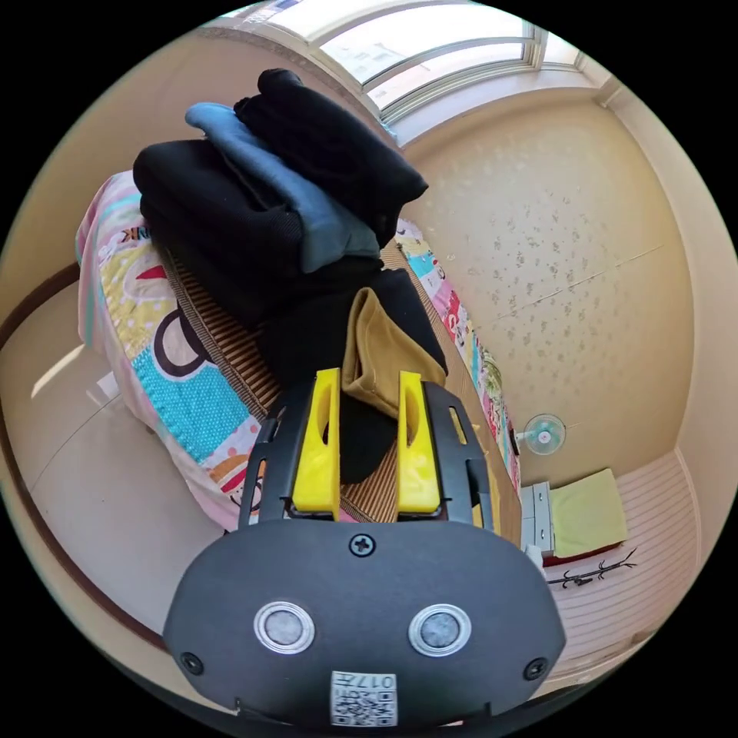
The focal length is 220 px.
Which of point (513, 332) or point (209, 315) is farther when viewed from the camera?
point (513, 332)

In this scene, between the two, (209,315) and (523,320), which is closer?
(209,315)

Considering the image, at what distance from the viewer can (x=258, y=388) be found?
0.682 ft

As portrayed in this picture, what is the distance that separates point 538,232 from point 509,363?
1.03 metres

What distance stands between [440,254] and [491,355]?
87.3 cm

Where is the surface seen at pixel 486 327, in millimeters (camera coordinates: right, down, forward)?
(871, -378, 1519)

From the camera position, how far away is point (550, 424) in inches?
53.47

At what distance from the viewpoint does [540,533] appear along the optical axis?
1389mm

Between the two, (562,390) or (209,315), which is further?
(562,390)

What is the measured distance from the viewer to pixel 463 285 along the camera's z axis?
4.791ft

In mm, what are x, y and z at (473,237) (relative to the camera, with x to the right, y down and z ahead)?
(717, -994, 1274)

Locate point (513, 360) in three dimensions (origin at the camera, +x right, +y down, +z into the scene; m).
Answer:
(1.127, -0.123, 1.526)

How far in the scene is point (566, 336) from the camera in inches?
49.19

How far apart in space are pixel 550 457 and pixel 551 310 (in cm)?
149.3

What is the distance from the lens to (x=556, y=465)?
1.72 m

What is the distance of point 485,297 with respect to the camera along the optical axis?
4.695ft

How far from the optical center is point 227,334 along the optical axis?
0.648ft

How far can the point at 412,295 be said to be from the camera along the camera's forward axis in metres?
0.39

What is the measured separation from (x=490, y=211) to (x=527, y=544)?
287.8cm

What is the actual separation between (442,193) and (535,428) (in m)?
1.95

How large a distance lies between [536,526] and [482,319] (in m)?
2.10
